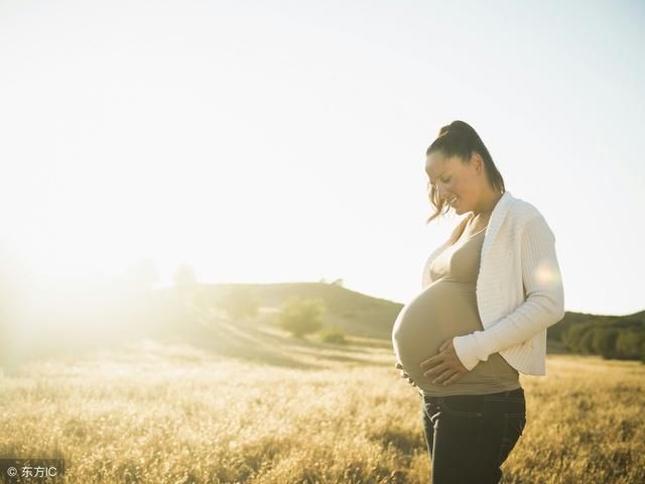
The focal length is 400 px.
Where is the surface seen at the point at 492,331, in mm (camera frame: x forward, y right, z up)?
(1832, 785, -412)

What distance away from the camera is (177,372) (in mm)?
12812

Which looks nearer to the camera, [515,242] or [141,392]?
[515,242]

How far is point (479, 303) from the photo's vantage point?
1968mm

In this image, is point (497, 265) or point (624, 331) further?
point (624, 331)

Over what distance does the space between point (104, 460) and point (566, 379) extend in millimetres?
13699

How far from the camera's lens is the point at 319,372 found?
14.1m

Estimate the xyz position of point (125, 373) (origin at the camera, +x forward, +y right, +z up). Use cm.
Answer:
(1193, -593, -396)

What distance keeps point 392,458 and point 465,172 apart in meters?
3.17

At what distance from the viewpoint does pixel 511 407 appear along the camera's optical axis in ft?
6.28

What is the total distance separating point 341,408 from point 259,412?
4.39 feet

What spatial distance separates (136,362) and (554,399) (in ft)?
56.9

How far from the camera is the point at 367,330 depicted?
224 feet

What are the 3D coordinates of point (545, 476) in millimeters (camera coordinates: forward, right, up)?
(3869, 2180, -2288)

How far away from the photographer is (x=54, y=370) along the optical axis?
42.0ft

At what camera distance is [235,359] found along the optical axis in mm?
22688

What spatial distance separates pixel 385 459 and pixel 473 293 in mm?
2778

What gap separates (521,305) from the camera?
1.92 metres

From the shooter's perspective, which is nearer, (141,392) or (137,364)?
(141,392)

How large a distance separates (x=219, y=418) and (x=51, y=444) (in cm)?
188

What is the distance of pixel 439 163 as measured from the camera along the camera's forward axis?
2219mm

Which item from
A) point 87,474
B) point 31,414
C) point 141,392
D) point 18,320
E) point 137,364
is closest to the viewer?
point 87,474

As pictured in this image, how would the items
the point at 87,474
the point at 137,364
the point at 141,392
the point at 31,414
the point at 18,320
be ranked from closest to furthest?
1. the point at 87,474
2. the point at 31,414
3. the point at 141,392
4. the point at 137,364
5. the point at 18,320
